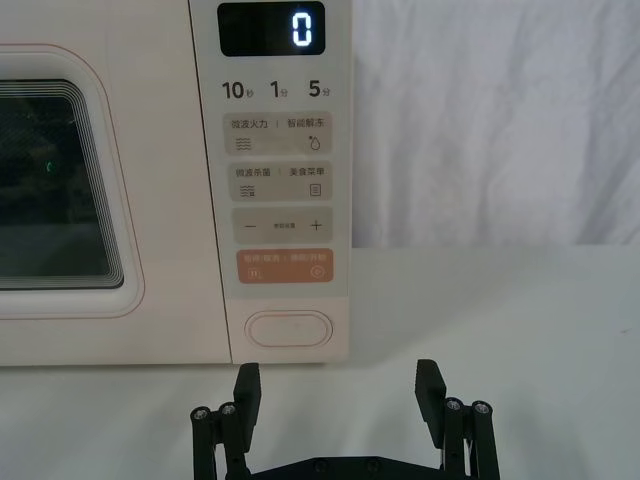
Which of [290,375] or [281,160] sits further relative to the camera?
[290,375]

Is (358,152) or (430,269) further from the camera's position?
(358,152)

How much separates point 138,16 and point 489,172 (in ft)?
1.550

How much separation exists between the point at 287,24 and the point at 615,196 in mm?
551

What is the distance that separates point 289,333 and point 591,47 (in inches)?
19.80

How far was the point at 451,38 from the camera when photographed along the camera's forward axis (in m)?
0.473

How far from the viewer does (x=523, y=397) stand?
0.858 ft

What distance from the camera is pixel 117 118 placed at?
0.213 m

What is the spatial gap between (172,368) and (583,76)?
56.4 centimetres

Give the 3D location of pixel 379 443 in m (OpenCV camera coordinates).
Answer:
(0.035, 0.118, 0.229)

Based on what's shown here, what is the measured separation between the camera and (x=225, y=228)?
0.771 ft

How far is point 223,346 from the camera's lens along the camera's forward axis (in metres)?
0.268

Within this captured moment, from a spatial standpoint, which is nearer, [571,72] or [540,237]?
[571,72]

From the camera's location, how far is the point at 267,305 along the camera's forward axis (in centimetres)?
25.5

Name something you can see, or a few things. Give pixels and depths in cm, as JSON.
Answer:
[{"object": "orange key", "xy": [285, 266], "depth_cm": 24.4}, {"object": "lit display", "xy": [272, 28], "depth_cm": 19.4}, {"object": "button", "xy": [291, 328], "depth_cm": 26.2}]

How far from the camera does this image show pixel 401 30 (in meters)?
0.470

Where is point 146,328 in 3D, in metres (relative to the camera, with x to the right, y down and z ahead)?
(-0.115, 0.058, 0.262)

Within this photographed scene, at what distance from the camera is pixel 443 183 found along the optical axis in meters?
0.546
